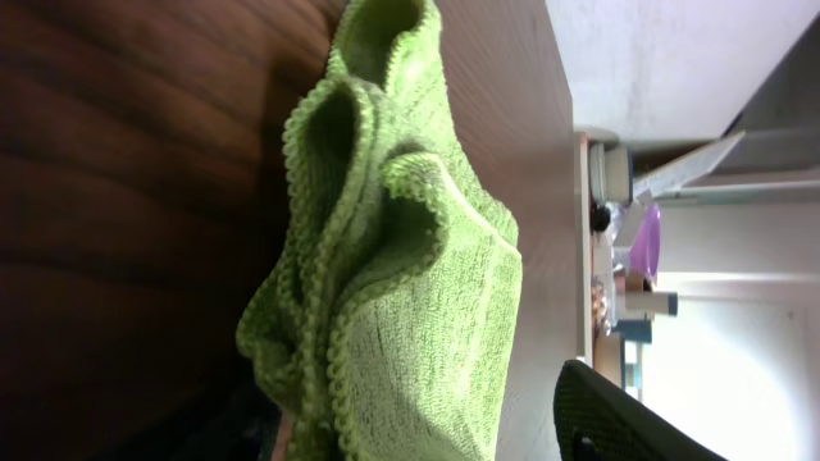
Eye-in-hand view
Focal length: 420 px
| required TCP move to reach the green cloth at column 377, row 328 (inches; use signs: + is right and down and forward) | (-0.3, -0.5, +0.1) |
